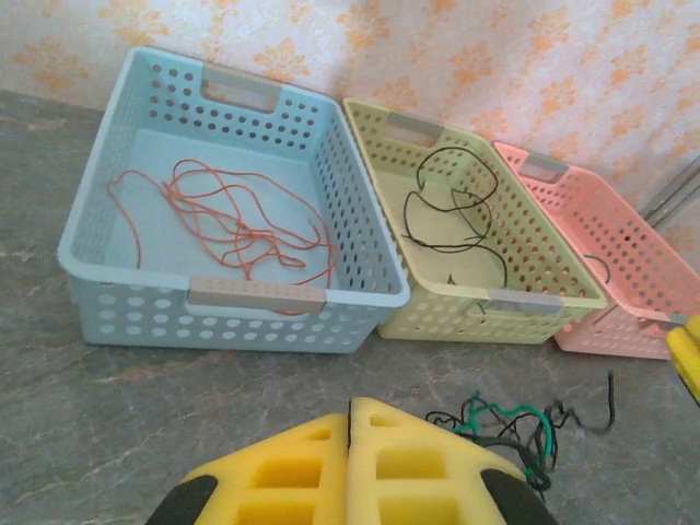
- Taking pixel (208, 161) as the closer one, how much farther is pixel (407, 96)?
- about 68 mm
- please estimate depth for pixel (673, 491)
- about 370 mm
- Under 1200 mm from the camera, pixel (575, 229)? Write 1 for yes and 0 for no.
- 1
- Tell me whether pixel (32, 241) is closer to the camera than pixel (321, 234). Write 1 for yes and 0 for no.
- 1
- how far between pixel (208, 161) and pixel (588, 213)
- about 551 mm
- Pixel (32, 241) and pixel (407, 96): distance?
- about 412 mm
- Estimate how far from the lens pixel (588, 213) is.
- about 647 mm
